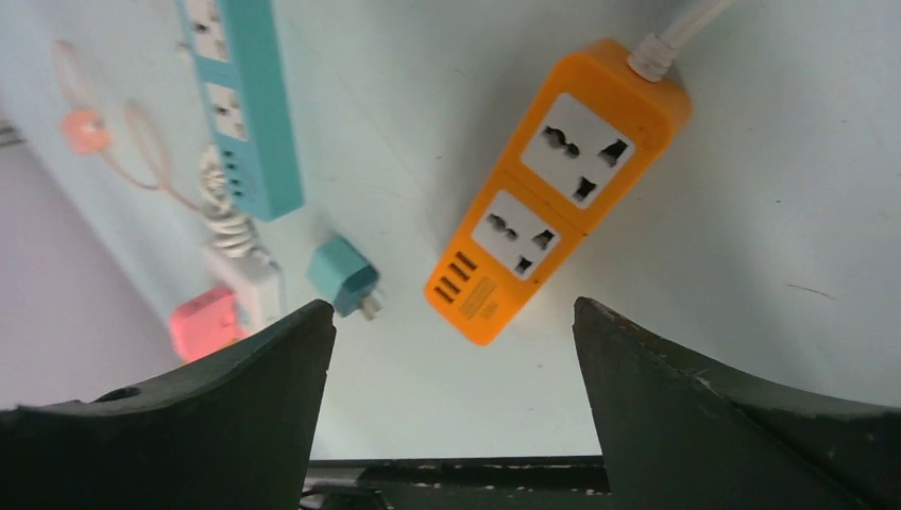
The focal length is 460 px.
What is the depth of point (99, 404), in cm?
6.5
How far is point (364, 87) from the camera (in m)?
0.257
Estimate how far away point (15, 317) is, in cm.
69.5
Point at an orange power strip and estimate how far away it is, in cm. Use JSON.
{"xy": [605, 119], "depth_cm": 15.9}
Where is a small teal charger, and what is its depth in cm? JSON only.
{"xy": [342, 275], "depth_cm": 31.8}
